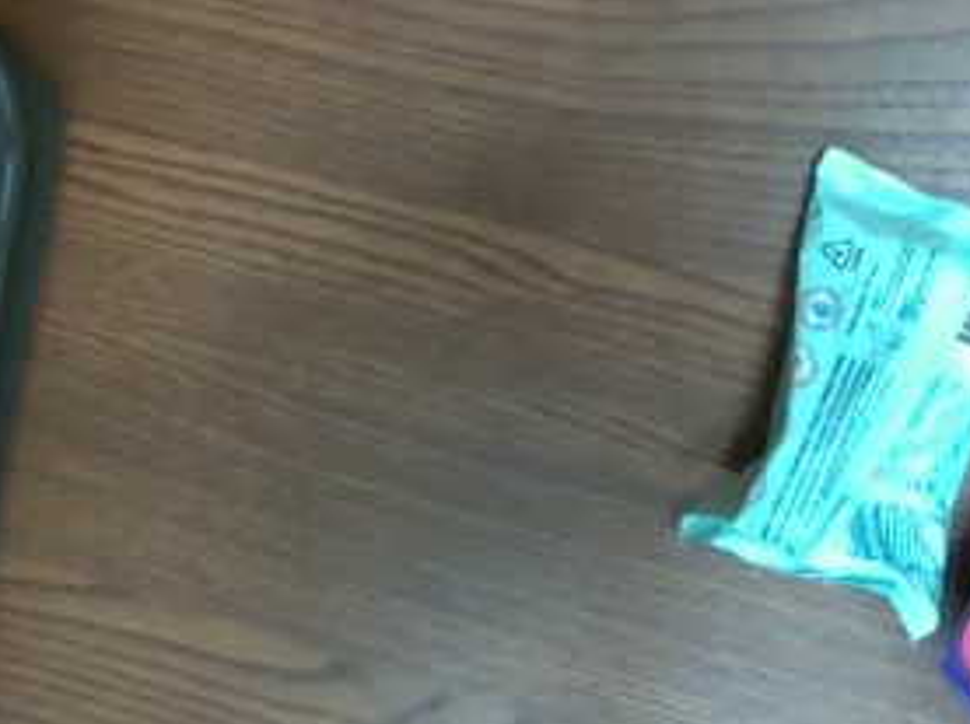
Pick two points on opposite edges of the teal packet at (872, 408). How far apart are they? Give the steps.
Physical size: about 12.0 cm
Edge pixels: (798, 576), (962, 208)
Size in pixels = sqrt((962 - 798)^2 + (576 - 208)^2) = 403 px
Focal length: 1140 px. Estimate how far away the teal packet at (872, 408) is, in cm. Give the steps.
Distance from the camera = focal length * physical size / size in pixels = 1140 * 12.0 / 403 = 33.9 cm
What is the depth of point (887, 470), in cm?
33.1
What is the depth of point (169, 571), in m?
0.409
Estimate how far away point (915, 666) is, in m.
0.367
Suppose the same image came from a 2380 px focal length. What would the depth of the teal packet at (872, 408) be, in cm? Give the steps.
Distance from the camera = focal length * physical size / size in pixels = 2380 * 12.0 / 403 = 70.9 cm
